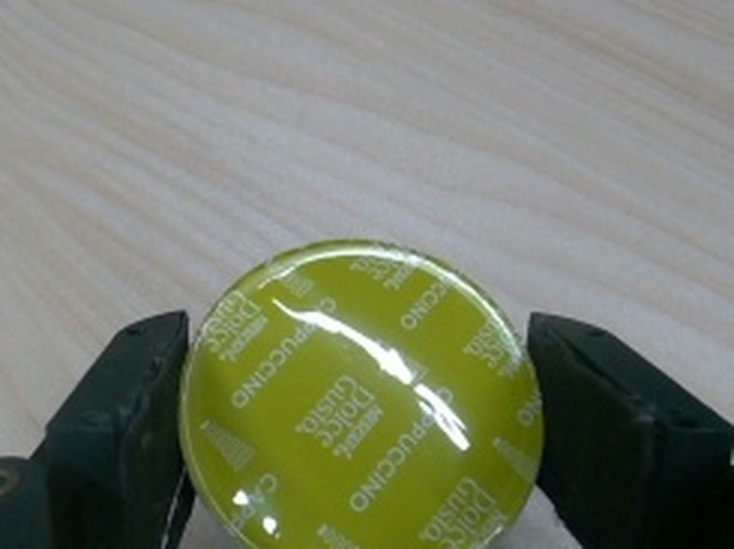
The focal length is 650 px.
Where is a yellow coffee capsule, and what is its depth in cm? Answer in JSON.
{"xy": [361, 400], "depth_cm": 8.1}
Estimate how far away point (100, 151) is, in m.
0.163
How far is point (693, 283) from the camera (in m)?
0.140
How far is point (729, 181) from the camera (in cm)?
15.1
